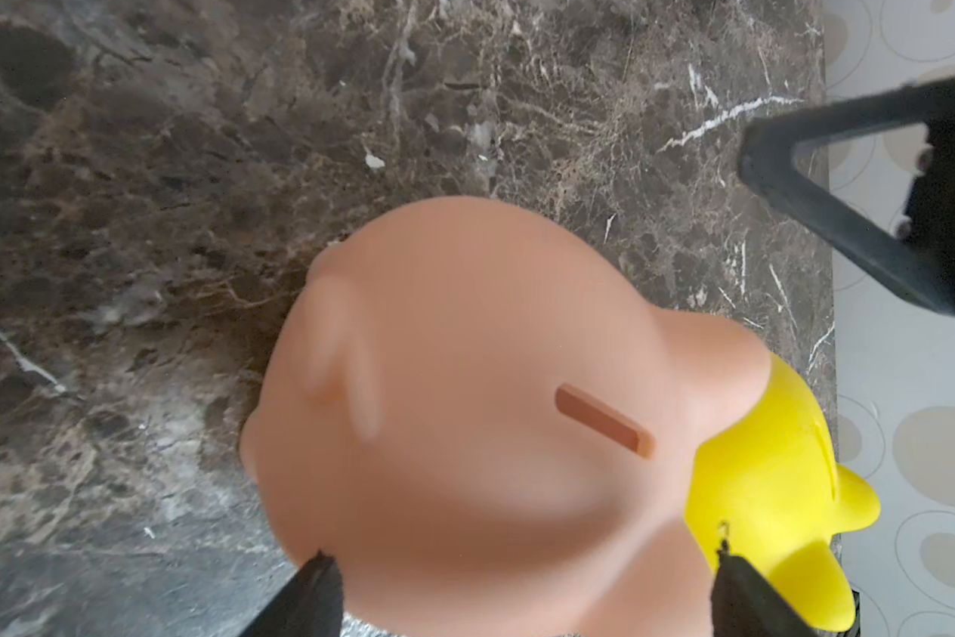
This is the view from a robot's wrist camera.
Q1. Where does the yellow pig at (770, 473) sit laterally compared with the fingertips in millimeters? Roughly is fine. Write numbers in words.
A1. Right: ninety-one millimetres.

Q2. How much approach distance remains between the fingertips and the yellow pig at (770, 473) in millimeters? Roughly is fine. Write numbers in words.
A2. Seventy-seven millimetres.

